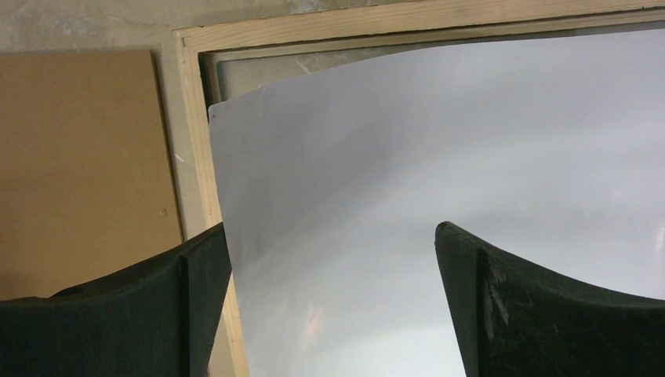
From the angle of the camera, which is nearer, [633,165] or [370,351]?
[633,165]

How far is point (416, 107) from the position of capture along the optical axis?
0.714ft

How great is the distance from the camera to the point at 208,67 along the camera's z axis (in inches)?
8.56

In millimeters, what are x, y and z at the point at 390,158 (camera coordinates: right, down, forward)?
(35, -24, 227)

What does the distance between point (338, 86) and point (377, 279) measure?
13.8 centimetres

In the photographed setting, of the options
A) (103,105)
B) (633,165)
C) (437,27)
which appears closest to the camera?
(437,27)

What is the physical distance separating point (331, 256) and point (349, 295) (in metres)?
0.034

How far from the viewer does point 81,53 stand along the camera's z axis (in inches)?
9.25

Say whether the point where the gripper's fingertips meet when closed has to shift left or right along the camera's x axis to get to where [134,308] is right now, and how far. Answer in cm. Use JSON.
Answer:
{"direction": "left", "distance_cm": 4.4}

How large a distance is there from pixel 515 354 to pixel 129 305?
0.299ft

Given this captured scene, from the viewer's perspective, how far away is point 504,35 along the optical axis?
200 mm

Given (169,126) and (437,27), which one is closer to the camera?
(437,27)

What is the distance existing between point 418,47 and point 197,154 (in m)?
0.157

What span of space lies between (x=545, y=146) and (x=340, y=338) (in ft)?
0.648

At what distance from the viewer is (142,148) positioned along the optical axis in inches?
9.75

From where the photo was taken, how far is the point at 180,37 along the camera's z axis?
20.5 cm

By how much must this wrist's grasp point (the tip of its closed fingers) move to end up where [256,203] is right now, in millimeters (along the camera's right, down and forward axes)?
(-54, -9, 80)

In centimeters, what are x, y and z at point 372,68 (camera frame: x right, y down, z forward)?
(2.1, -7.9, 21.3)

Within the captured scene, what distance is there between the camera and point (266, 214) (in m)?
0.233

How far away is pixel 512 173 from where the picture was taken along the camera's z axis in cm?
22.2

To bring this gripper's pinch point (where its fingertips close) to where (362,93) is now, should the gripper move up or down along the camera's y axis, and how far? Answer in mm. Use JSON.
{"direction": "up", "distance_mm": 79}

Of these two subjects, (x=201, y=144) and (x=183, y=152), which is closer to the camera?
(x=201, y=144)

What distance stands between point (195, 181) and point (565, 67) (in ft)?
0.838

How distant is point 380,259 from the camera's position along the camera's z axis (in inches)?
9.65

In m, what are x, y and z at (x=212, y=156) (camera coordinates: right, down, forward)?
(-0.082, -0.024, 0.220)

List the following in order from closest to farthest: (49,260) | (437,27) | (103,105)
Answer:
(437,27) < (103,105) < (49,260)

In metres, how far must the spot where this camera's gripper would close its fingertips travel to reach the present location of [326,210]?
0.086
